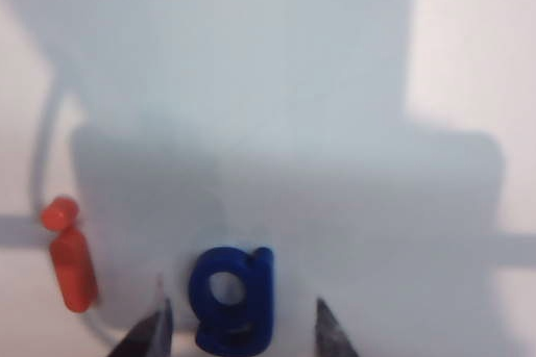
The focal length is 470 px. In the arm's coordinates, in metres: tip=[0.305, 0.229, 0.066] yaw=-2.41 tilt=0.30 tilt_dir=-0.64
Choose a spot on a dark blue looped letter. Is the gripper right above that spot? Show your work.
Dark blue looped letter: pixel (235, 330)
Spot straight below the gripper: (261, 236)
Error right in the image: about -0.008 m
Error up in the image: about -0.029 m
Image right, in the arm's axes = (cos(yaw), sin(yaw)) = (cos(-2.41), sin(-2.41)) = (-0.744, -0.668)
Image up, in the arm's axes = (-sin(yaw), cos(yaw)) = (0.668, -0.744)
Move = error right * image right + error up * image up = -0.008 * (-0.744, -0.668) + (-0.029) * (0.668, -0.744) = (-0.013, 0.027) m
Target = tip + move = (0.305, 0.229) + (-0.013, 0.027) = (0.292, 0.256) m
Length of the move = sqrt((-0.013)^2 + 0.027^2) = 0.030 m
Lined up (within 0.02 m)? 0.030 >= 0.02, so no
